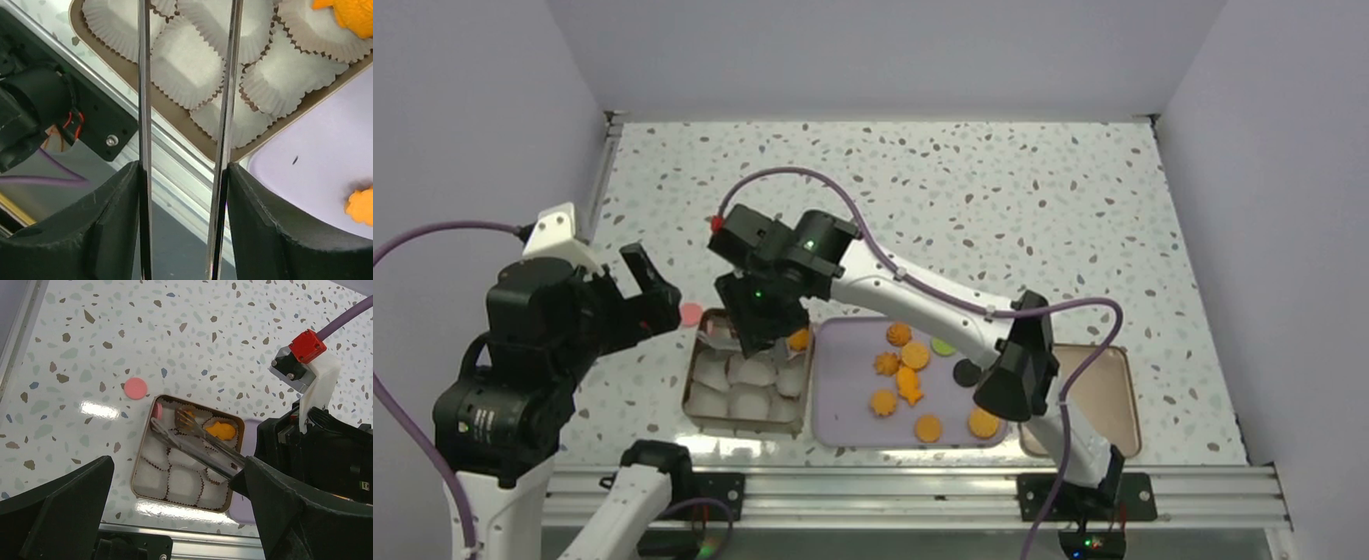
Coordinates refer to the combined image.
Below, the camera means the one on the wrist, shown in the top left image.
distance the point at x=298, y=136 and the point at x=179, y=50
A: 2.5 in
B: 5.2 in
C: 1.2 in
B
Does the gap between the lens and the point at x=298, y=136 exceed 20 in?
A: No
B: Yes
A
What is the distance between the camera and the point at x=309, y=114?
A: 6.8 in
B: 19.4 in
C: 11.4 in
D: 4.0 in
C
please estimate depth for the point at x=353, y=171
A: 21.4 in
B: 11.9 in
B
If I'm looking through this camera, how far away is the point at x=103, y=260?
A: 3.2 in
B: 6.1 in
A
